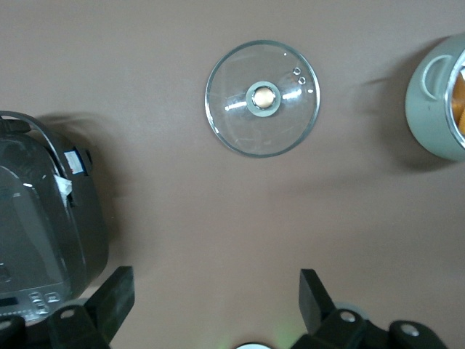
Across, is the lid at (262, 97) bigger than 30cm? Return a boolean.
false
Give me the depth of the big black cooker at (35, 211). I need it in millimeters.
around 465mm
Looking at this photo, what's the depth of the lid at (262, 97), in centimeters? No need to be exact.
around 55cm
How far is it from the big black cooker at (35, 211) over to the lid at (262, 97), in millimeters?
around 448mm
